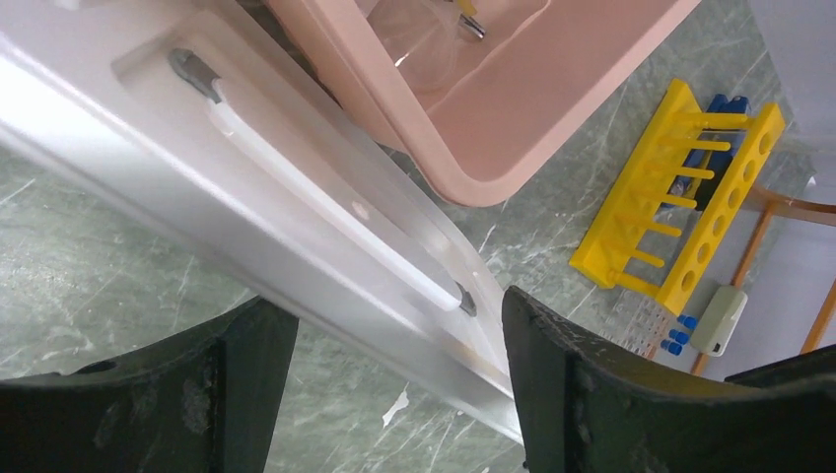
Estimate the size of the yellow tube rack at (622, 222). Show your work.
Actual size ~ 20.1 cm
Edge pixels: (624, 287), (722, 113)
Apparent size = sqrt((722 - 624)**2 + (287 - 113)**2) = 200 px
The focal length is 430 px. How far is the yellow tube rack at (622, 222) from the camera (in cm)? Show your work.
Distance from the camera = focal length * actual size / apparent size = 430 * 20.1 / 200 = 43.2 cm
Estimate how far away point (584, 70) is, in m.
0.220
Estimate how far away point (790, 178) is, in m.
0.687
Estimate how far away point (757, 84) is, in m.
0.559
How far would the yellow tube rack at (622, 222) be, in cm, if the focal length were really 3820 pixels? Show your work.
Distance from the camera = focal length * actual size / apparent size = 3820 * 20.1 / 200 = 383.9 cm
